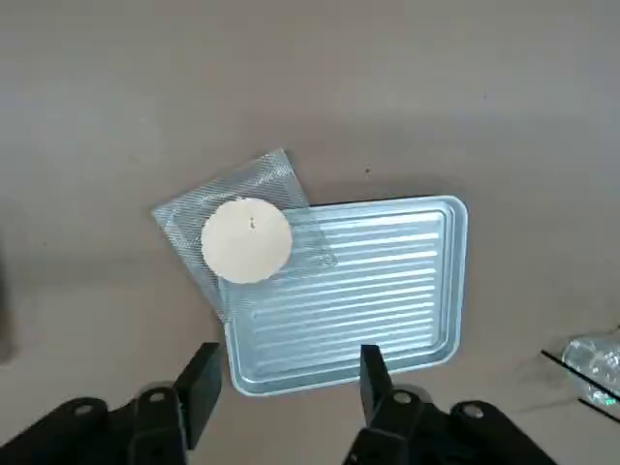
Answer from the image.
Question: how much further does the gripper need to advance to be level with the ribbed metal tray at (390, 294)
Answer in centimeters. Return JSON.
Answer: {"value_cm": 25.2}

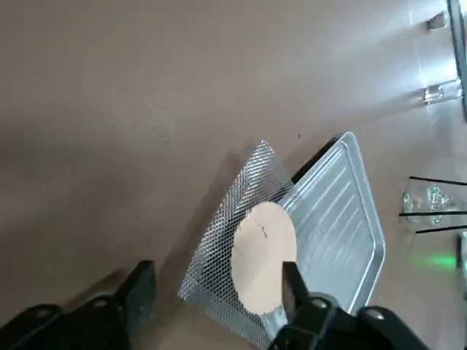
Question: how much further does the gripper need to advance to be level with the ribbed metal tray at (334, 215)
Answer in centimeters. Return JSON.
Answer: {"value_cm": 17.7}

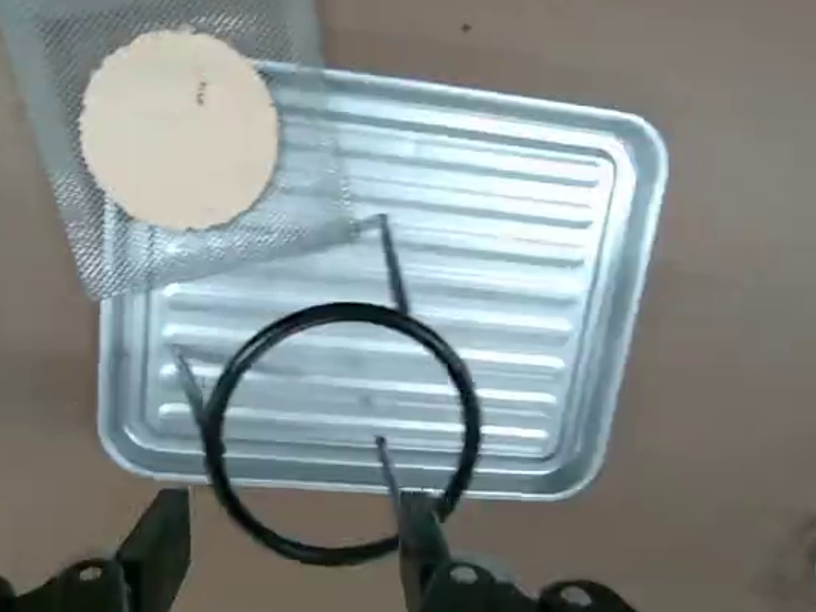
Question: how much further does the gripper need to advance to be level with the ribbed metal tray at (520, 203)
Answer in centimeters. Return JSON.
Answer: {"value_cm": 14.9}

